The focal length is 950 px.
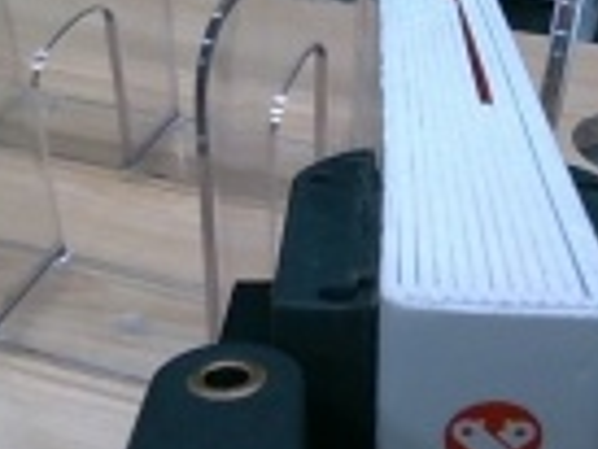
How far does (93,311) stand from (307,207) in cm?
24.2

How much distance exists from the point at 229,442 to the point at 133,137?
319 mm

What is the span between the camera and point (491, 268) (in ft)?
0.237

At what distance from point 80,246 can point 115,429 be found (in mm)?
88

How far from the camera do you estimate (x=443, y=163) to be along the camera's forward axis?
3.43 inches

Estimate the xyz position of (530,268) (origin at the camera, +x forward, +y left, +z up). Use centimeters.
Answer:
(7.2, -1.8, -0.3)

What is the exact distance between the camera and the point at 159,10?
365mm

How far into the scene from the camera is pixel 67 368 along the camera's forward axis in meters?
0.308

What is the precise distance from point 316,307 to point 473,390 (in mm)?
15

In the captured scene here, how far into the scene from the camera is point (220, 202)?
0.808ft

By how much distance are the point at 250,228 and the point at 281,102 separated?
4.0 cm

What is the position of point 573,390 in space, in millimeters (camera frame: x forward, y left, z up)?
(71, -21, -13)

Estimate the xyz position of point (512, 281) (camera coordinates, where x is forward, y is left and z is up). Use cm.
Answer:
(7.1, -1.6, -0.4)

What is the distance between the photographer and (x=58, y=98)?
42.8 cm

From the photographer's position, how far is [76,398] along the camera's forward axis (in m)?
0.299

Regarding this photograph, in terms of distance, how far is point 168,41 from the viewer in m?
0.375

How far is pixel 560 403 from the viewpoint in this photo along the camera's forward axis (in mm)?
72
